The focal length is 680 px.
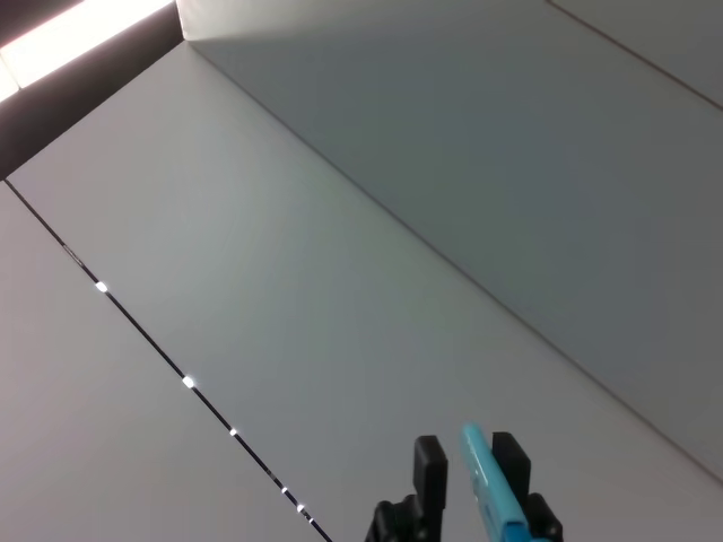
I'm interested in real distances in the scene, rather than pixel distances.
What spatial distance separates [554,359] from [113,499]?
0.543 m

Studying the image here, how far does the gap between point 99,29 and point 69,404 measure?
7.564 feet

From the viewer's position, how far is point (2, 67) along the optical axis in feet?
8.208

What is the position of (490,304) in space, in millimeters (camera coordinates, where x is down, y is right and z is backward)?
(41, 156, -873)

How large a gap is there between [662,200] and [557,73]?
0.453ft

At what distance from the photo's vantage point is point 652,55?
50.5 centimetres

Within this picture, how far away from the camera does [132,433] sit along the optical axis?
0.822 metres

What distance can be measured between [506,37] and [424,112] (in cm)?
16.1

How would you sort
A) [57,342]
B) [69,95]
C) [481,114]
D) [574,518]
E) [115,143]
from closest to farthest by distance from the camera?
1. [481,114]
2. [574,518]
3. [57,342]
4. [115,143]
5. [69,95]

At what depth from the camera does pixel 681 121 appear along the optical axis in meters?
0.520

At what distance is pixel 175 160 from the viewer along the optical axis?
99.4 cm

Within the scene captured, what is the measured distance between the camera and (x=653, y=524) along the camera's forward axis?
2.477 ft

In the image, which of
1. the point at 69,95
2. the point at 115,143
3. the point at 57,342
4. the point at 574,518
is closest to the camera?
the point at 574,518

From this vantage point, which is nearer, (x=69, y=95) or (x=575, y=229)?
(x=575, y=229)

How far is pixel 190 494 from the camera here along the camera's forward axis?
792mm

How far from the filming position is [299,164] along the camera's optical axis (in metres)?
0.981

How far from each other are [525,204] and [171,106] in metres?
0.590

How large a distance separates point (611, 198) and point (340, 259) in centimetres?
39.3

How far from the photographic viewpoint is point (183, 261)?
3.030 ft

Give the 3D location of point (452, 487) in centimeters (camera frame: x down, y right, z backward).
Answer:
(24.5, 9.5, -78.3)

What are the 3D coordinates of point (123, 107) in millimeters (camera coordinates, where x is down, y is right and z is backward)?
(-248, -369, -1039)

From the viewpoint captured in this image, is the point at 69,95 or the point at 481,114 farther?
the point at 69,95

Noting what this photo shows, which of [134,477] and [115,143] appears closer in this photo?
[134,477]
